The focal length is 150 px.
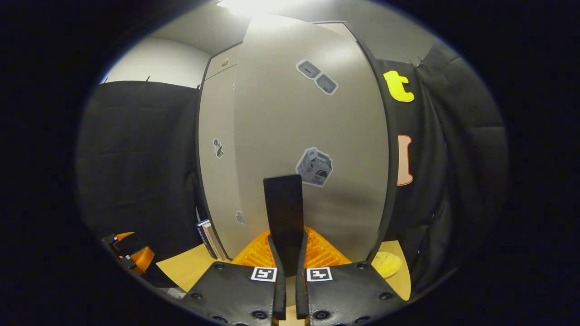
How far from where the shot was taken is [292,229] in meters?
0.110

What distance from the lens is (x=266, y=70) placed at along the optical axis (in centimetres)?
13.9

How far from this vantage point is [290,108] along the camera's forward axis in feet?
0.462

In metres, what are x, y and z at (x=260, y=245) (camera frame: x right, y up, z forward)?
(-0.024, -0.071, 0.097)

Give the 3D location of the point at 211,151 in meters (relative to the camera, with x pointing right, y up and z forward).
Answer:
(-0.230, 0.047, 0.374)

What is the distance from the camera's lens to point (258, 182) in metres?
0.147

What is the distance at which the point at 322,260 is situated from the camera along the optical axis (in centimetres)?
7.6

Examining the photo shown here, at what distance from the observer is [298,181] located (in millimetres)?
109

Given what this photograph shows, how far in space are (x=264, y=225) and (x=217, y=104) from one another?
38.8 cm

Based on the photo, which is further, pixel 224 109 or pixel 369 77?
pixel 224 109

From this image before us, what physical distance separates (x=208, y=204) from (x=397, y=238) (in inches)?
44.09

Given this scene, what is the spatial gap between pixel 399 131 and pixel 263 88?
82.5 centimetres

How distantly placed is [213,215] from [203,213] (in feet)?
2.457

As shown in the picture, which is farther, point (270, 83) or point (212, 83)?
point (212, 83)

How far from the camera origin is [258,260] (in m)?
0.077

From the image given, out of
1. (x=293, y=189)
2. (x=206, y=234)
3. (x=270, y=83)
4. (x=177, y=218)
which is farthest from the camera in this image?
(x=177, y=218)

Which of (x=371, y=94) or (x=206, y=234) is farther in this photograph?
(x=206, y=234)

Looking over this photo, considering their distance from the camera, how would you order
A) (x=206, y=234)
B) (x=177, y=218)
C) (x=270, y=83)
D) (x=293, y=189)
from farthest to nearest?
1. (x=177, y=218)
2. (x=206, y=234)
3. (x=270, y=83)
4. (x=293, y=189)

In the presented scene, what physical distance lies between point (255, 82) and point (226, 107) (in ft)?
0.798

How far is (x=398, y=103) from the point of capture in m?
0.607

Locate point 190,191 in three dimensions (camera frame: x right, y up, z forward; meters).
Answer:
(-0.810, -0.231, 0.963)

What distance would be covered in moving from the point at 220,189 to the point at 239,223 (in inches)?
4.87

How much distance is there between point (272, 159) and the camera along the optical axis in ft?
0.474
